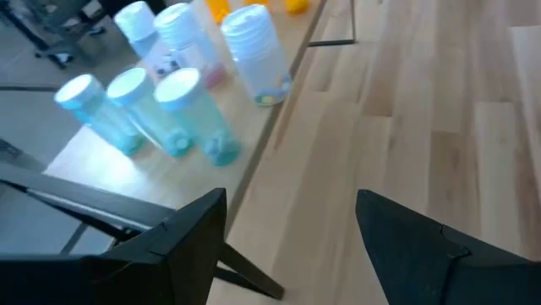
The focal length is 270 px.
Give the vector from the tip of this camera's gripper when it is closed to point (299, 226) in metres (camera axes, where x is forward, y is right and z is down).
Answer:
(0.189, 0.019, 0.059)

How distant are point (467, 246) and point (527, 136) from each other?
12.22 inches

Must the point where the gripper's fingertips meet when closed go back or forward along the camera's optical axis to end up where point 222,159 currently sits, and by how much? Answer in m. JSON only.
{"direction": "forward", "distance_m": 0.070}

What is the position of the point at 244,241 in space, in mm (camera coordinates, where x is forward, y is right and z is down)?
(308, -31, 97)

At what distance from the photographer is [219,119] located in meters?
0.16

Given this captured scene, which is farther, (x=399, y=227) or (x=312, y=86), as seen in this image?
(x=312, y=86)

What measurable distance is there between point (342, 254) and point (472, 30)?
37.6 cm

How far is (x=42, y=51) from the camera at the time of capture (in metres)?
3.09

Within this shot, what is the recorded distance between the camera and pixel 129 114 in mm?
169

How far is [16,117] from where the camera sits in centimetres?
262.6

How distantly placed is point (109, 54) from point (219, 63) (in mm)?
3276

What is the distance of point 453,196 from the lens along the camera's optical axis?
26.8 centimetres

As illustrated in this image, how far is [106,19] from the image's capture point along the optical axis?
10.683ft

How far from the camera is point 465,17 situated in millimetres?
413

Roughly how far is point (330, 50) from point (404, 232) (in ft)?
1.45

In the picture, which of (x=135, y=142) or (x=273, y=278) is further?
(x=273, y=278)

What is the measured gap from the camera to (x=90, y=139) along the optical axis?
24.9 centimetres

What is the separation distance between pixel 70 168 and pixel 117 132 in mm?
70

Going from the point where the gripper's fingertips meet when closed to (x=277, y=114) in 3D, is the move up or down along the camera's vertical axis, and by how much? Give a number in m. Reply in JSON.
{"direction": "up", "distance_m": 0.049}

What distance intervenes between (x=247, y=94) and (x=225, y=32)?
0.06m

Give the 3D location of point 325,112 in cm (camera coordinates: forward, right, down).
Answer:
(38.5, 7.4, -6.0)

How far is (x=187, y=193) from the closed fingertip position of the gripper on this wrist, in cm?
9.5

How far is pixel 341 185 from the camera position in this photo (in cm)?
31.2

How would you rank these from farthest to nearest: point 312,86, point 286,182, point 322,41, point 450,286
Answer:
point 322,41, point 312,86, point 286,182, point 450,286

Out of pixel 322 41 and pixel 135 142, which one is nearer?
pixel 135 142

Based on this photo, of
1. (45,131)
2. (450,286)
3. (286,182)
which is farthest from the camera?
(45,131)

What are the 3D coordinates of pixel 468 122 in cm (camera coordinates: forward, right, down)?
(30.9, 22.4, -3.7)
